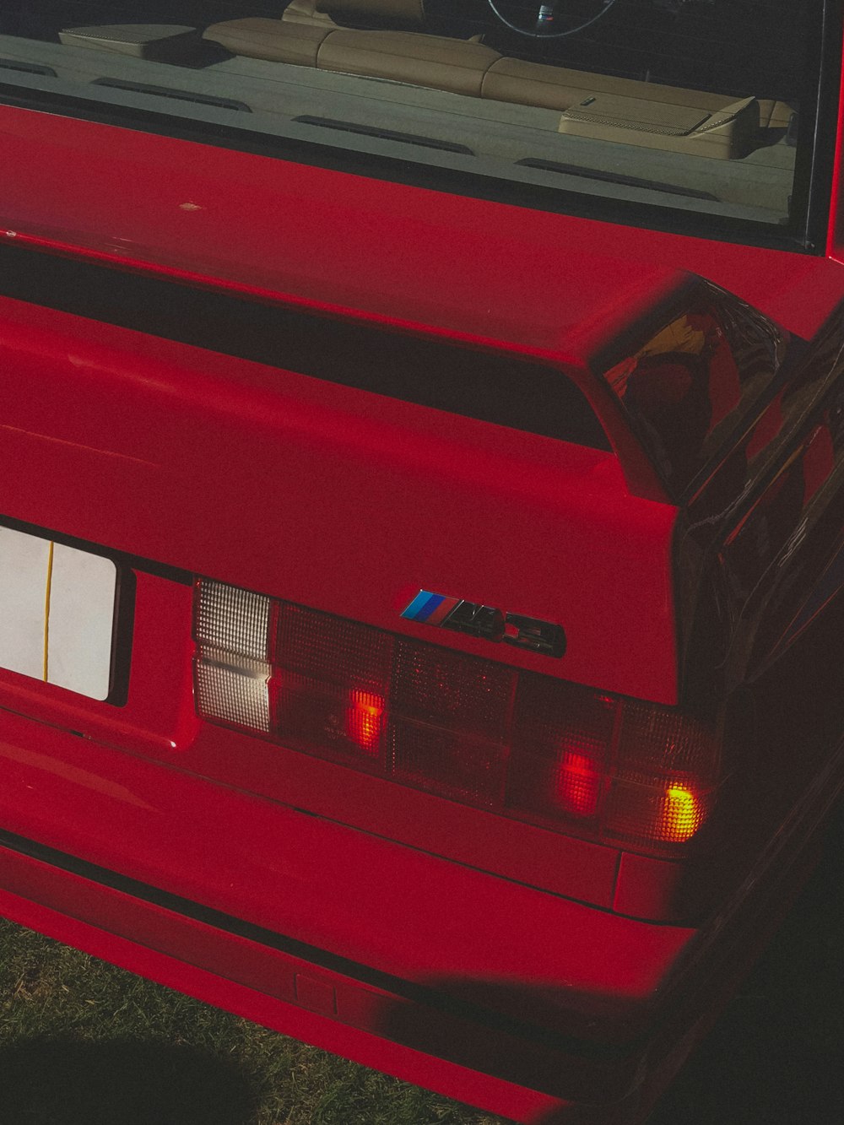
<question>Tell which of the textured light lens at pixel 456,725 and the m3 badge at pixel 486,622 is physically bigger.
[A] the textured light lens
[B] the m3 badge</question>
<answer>A</answer>
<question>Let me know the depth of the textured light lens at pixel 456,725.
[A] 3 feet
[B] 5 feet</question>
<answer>B</answer>
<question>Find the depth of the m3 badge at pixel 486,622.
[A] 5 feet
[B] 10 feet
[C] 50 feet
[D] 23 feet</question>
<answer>A</answer>
